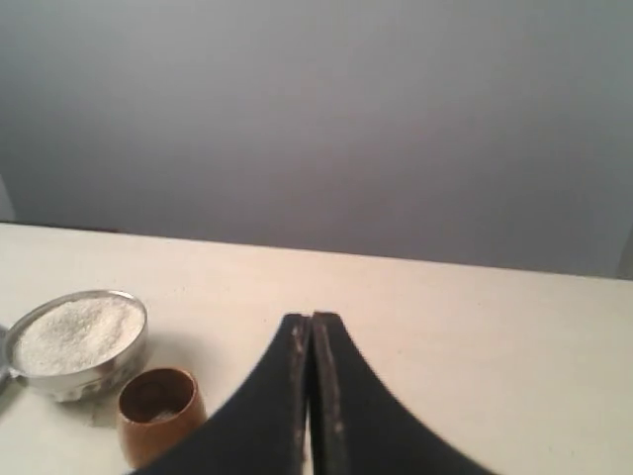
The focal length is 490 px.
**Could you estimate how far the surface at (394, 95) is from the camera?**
88.1 cm

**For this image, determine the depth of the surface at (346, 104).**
90.1 cm

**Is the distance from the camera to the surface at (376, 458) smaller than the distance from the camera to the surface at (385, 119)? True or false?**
true

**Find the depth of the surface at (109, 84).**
96.9 cm

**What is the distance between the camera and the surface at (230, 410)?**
7.5 cm

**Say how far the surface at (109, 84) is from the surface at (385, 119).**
54.6 cm

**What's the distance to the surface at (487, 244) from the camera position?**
99.7 cm

